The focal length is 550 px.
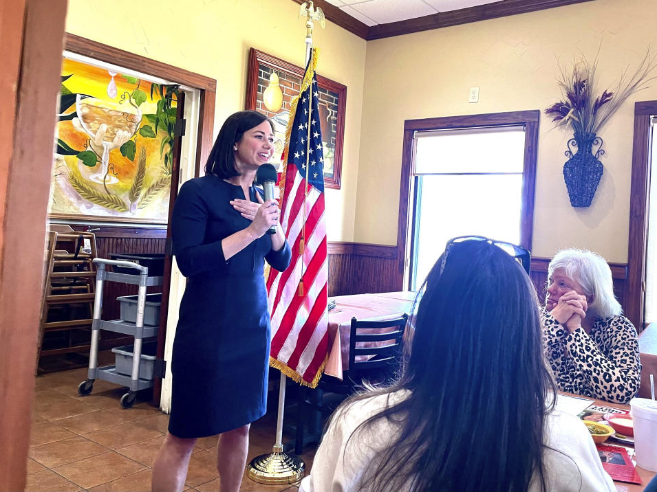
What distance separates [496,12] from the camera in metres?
4.62

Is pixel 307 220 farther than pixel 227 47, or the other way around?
pixel 227 47

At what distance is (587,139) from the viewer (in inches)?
163

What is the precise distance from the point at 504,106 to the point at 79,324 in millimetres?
4110

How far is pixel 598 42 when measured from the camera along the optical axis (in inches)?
165

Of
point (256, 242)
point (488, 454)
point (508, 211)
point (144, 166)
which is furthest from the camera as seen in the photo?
point (144, 166)

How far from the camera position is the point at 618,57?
408 cm

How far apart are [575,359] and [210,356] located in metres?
1.26

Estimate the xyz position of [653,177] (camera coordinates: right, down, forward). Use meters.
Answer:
(2.37, -0.50, 3.99)

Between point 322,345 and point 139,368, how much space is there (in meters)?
1.68

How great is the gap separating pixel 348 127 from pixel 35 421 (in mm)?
3577

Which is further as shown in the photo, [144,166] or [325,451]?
[144,166]

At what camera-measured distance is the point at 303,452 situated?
3.12m

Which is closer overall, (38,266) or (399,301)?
(38,266)

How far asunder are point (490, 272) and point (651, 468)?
69 centimetres

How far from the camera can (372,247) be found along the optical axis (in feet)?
17.5

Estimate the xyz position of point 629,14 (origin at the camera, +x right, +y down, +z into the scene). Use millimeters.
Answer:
(2237, -1722, 4061)

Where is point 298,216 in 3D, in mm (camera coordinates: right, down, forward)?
(-162, -157, 2928)

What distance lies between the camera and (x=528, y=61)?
14.7 feet

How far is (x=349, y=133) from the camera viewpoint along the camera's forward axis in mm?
5336

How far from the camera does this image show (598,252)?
416cm

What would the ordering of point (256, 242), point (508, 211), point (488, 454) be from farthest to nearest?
point (508, 211) > point (256, 242) > point (488, 454)

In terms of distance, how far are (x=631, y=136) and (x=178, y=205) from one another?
11.7 feet
